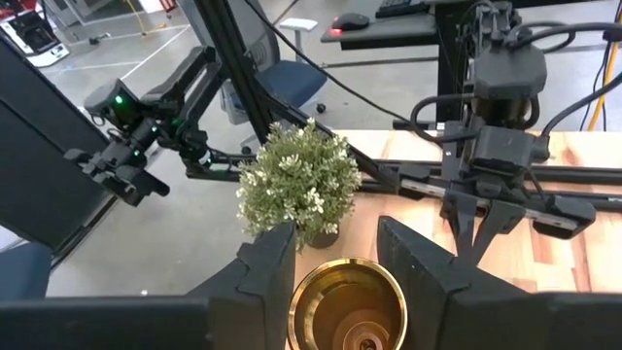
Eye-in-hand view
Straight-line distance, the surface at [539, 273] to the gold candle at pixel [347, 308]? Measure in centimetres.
47.1

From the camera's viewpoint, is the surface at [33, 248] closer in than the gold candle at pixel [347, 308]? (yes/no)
No.

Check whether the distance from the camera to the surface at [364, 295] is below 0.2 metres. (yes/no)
Yes.

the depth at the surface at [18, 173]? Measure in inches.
71.2

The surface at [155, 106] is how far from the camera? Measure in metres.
0.611

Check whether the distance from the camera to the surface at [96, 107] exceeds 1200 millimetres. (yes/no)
No.

